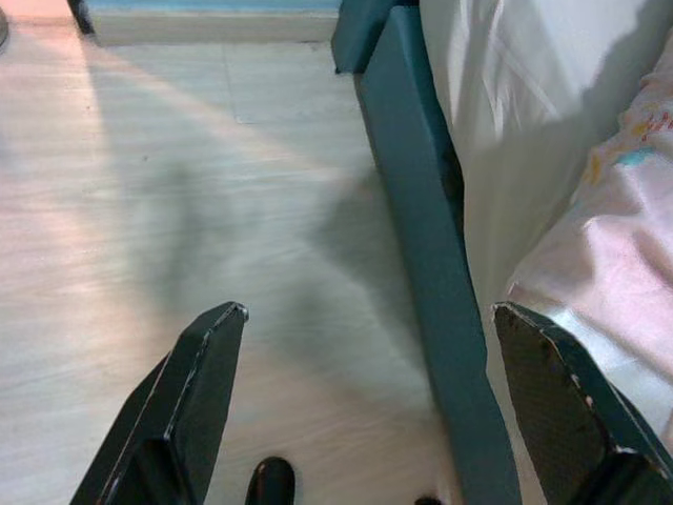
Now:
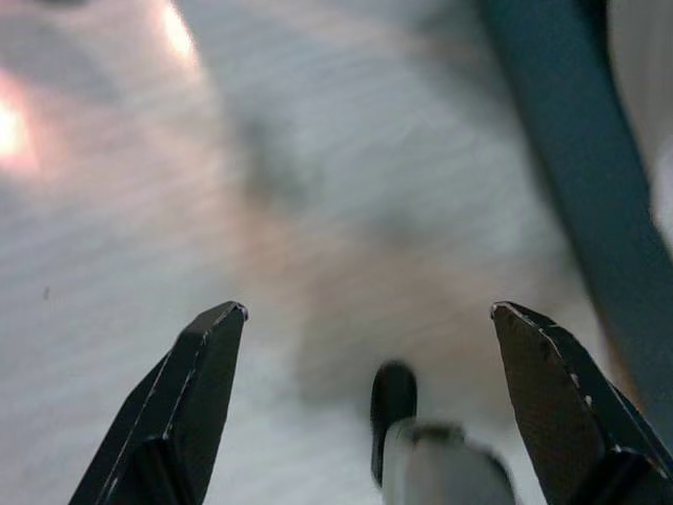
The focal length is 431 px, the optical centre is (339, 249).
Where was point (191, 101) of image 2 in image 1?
[90, 182]
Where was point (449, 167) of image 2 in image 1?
[344, 290]
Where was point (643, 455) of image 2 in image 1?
on the gripper
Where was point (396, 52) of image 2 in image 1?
[309, 174]
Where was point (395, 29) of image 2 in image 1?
[311, 154]
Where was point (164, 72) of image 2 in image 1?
[66, 147]
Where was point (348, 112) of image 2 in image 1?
[254, 221]
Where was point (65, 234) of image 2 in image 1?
out of view
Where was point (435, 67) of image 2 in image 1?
[343, 195]
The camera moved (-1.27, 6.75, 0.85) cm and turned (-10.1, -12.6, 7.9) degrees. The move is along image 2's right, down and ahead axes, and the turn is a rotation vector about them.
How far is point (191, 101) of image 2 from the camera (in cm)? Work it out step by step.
In image 1: (90, 182)
Lens distortion: small
Without the rotation = (90, 182) rotated by (10.1, 12.6, -7.9) degrees = (186, 139)
Disparity in y = 139 - 101 = 38 px
Pixels from centre = 139 - 249 = -110 px
Depth = (focal length * move down - pixels from centre * move ahead) / disparity = (431 * 6.75 - (-110) * 0.85) / 38 = (2909.25 - (-93.5)) / 38 = 3002.75 / 38 = 79.0 cm
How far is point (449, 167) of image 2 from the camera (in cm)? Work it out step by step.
In image 1: (344, 290)
Lens distortion: small
Without the rotation = (344, 290) rotated by (10.1, 12.6, -7.9) degrees = (441, 206)
Disparity in y = 206 - 167 = 39 px
Pixels from centre = 206 - 249 = -43 px
Depth = (focal length * move down - pixels from centre * move ahead) / disparity = (431 * 6.75 - (-43) * 0.85) / 39 = (2909.25 - (-36.55)) / 39 = 2945.8 / 39 = 75.5 cm
